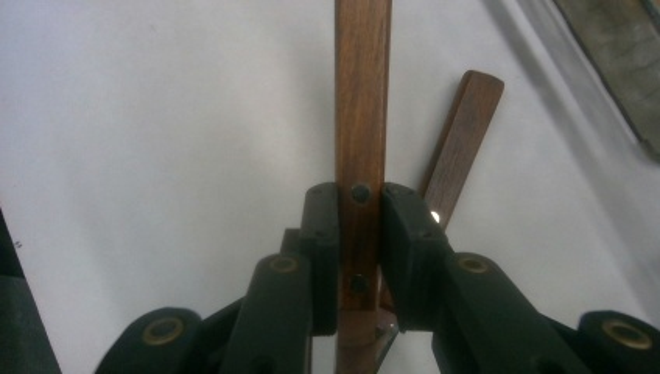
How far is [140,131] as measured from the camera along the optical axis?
0.142 meters

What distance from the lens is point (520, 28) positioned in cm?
14.2

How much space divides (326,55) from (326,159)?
45 mm

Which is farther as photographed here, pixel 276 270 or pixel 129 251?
pixel 129 251

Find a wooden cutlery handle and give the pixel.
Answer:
(361, 117)

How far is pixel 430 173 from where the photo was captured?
0.422 feet

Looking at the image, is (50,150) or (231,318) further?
(50,150)

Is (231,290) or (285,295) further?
(231,290)

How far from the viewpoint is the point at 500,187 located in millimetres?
136

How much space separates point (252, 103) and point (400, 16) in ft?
0.240

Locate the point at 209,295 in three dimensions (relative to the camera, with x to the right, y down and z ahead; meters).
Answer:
(-0.048, 0.043, 0.135)

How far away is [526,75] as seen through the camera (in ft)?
0.459

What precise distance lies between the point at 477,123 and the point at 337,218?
0.263ft

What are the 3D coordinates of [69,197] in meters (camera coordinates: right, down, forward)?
(-0.109, 0.004, 0.140)

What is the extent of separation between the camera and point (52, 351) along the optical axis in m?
0.134

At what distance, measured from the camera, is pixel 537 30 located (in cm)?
14.1

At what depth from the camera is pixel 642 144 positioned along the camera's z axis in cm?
13.3

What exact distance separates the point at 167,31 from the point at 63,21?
0.048 meters
